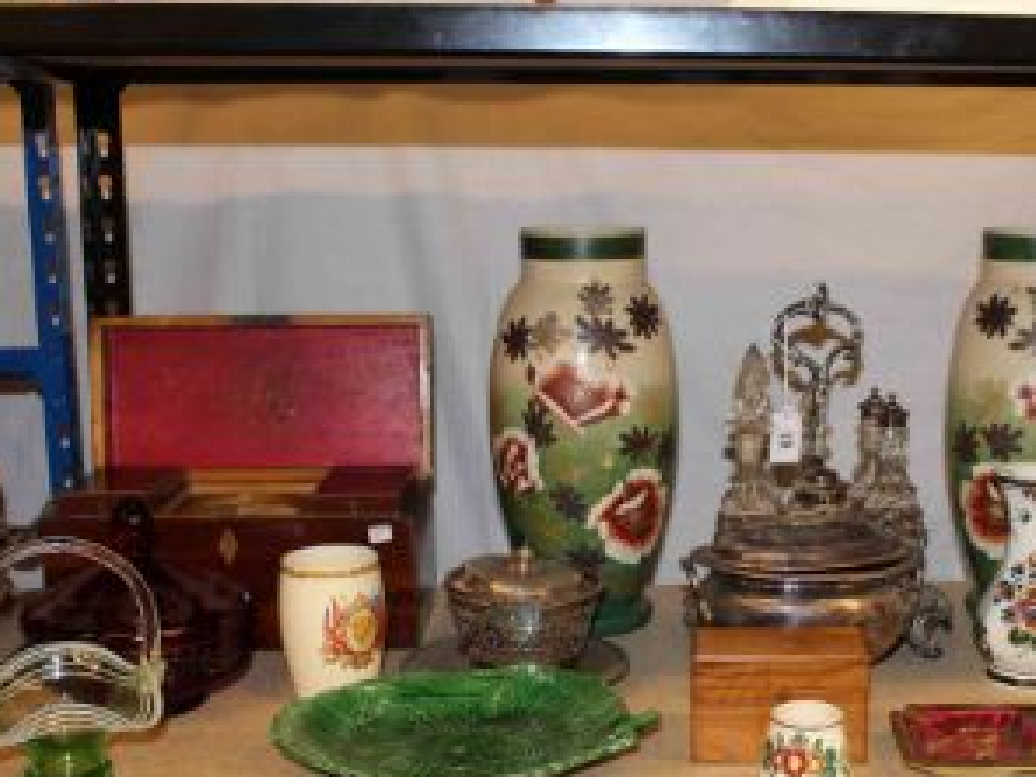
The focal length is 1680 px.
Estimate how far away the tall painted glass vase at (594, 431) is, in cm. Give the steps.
Endpoints: (589, 229), (599, 633)
Real size ≈ 30.1 cm
Apparent size = sqrt((599 - 589)^2 + (633 - 229)^2) = 404 px
Distance from the camera = focal length * real size / apparent size = 1680 * 30.1 / 404 = 125.2 cm
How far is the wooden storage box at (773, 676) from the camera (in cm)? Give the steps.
Endpoints: (688, 694), (871, 694)
Real size ≈ 11.7 cm
Apparent size = 871 - 688 = 183 px
Distance from the camera = focal length * real size / apparent size = 1680 * 11.7 / 183 = 107.4 cm
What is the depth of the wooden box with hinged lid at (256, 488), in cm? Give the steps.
Endpoints: (40, 515), (431, 513)
Real size ≈ 30.9 cm
Apparent size = sqrt((431 - 40)^2 + (515 - 513)^2) = 391 px
Distance from the camera = focal length * real size / apparent size = 1680 * 30.9 / 391 = 132.8 cm
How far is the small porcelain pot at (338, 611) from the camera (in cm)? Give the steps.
Endpoints: (327, 543), (327, 691)
Real size ≈ 10.1 cm
Apparent size = 691 - 543 = 148 px
Distance from the camera = focal length * real size / apparent size = 1680 * 10.1 / 148 = 114.6 cm
